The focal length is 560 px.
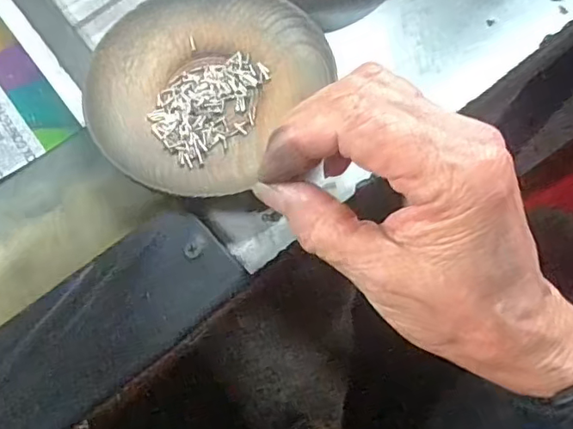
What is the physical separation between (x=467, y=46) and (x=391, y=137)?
0.489 feet

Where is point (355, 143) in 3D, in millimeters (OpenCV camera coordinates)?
(20, -22, 175)

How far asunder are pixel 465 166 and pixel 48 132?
190 mm

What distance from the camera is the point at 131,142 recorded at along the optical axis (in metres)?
0.247

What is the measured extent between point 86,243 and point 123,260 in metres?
0.025

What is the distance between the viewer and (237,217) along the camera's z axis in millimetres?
247

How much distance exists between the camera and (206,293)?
223 millimetres

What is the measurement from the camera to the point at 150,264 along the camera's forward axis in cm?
22.5

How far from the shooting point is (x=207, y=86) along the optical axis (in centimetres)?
26.6

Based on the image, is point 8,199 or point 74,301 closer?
point 74,301

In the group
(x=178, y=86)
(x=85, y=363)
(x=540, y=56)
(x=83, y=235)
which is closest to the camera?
(x=85, y=363)

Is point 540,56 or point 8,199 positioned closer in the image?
point 8,199

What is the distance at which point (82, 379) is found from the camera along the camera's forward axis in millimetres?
209

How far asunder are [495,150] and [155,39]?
17.6 cm

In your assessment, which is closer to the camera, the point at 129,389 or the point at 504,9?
the point at 129,389

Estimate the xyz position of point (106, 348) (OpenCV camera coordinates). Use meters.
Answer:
(-0.072, 0.053, 0.213)

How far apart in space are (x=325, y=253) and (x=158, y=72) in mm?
134

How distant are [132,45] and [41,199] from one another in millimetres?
88

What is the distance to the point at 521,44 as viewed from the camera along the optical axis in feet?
0.966

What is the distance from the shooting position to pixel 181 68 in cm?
27.2

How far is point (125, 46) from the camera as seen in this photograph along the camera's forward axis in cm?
26.8

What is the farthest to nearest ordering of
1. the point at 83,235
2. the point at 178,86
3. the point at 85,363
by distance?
the point at 178,86 > the point at 83,235 > the point at 85,363

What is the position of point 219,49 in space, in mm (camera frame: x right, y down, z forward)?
(-34, -82, 277)
